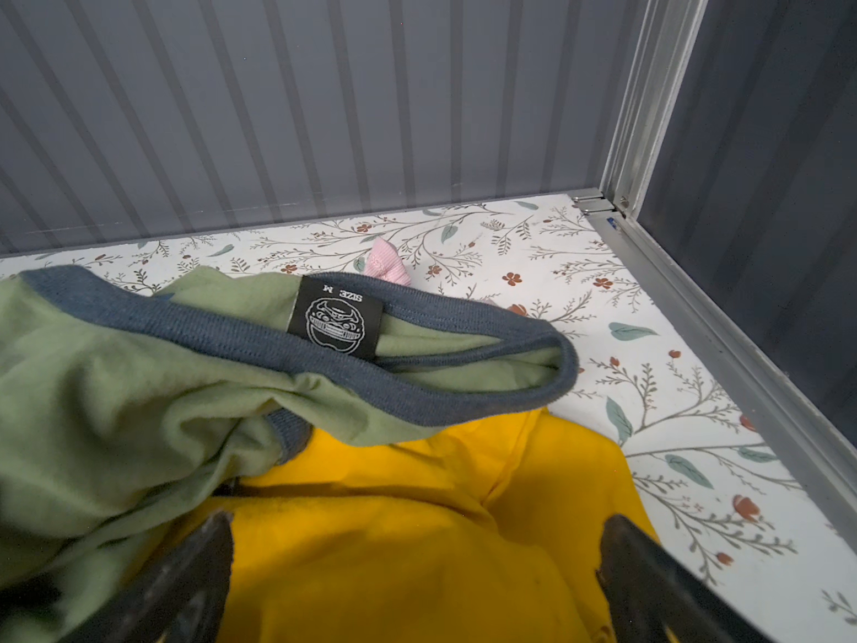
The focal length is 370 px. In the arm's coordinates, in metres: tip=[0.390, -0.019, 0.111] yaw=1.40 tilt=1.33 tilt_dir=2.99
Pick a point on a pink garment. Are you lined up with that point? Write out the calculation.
Pink garment: pixel (387, 267)
Spot straight below the gripper: (427, 634)
Gap right in the image ≈ -0.022 m
Gap up in the image ≈ 0.186 m
Image right, in the arm's axes = (cos(yaw), sin(yaw)) = (cos(1.40), sin(1.40)) = (0.170, 0.985)
Image up, in the arm's axes = (-sin(yaw), cos(yaw)) = (-0.985, 0.170)
Move = gap right × image right + gap up × image up = -0.022 × (0.170, 0.985) + 0.186 × (-0.985, 0.170) = (-0.187, 0.010) m
Goal = tip + move = (0.390, -0.019) + (-0.187, 0.010) = (0.203, -0.009) m
Length of the move = √((-0.187)² + 0.010²) = 0.187 m
Lined up (within 0.02 m)? 0.187 ≥ 0.02, so no
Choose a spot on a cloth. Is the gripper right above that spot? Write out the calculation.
Cloth: pixel (92, 401)
Spot straight below the gripper: (427, 634)
Gap right in the image ≈ -0.084 m
Gap up in the image ≈ 0.025 m
Image right, in the arm's axes = (cos(yaw), sin(yaw)) = (cos(1.40), sin(1.40)) = (0.170, 0.985)
Image up, in the arm's axes = (-sin(yaw), cos(yaw)) = (-0.985, 0.170)
Move = gap right × image right + gap up × image up = -0.084 × (0.170, 0.985) + 0.025 × (-0.985, 0.170) = (-0.039, -0.078) m
Goal = tip + move = (0.390, -0.019) + (-0.039, -0.078) = (0.351, -0.097) m
Length of the move = √((-0.039)² + (-0.078)²) = 0.087 m
Lined up (within 0.02 m)? 0.087 ≥ 0.02, so no
